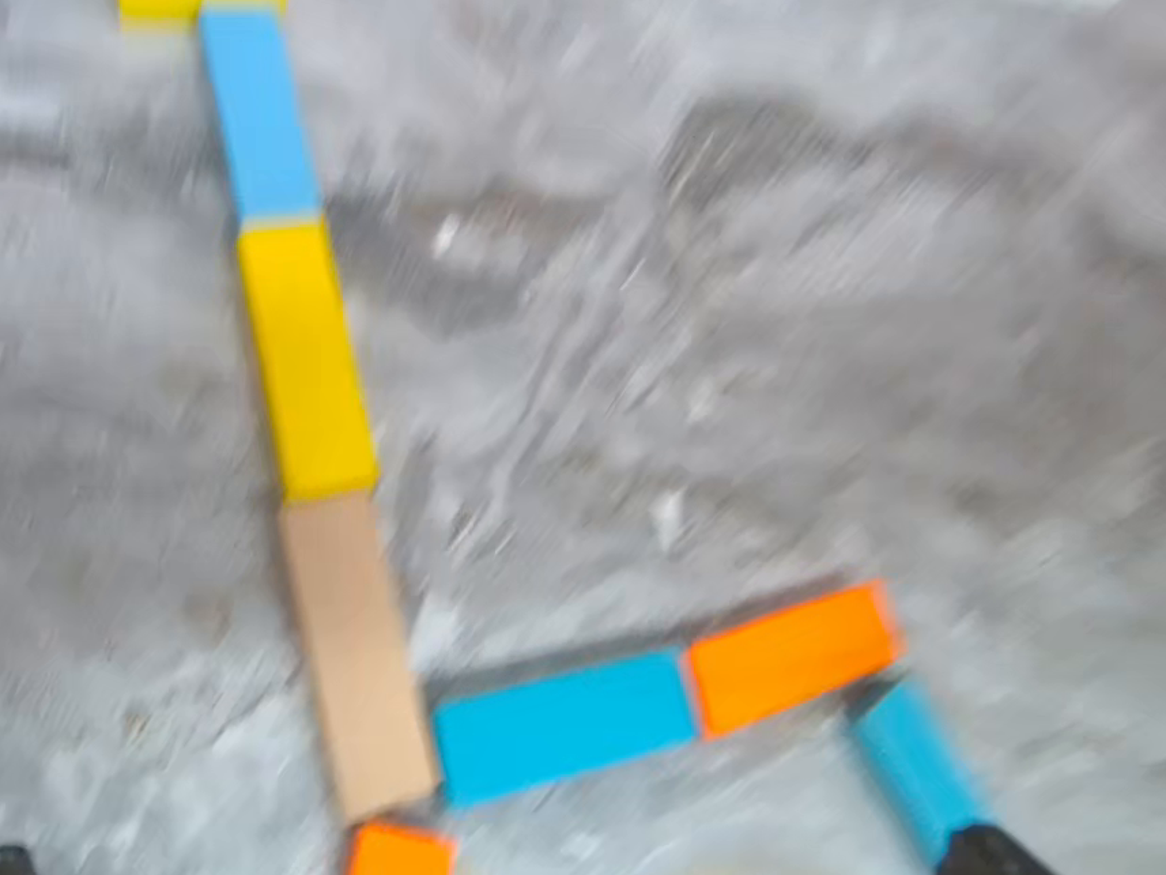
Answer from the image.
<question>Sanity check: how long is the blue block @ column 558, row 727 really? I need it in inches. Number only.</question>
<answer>3.4</answer>
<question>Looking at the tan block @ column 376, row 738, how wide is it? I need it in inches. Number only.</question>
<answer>1.1</answer>
